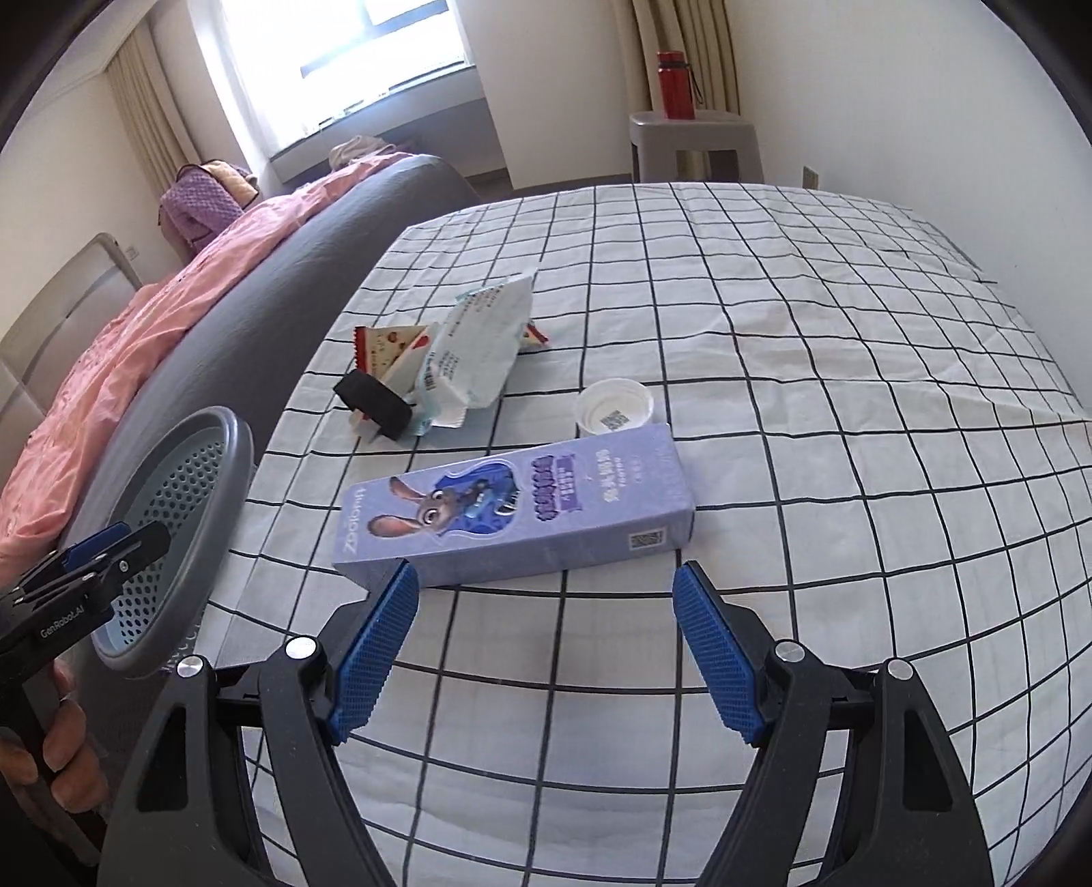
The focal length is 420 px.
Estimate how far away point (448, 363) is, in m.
0.211
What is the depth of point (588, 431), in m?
0.208
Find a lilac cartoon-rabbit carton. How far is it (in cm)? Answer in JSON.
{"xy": [519, 509], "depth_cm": 15.7}
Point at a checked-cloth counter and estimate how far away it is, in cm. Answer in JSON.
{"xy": [820, 410], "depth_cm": 18.7}
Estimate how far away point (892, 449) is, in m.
0.162
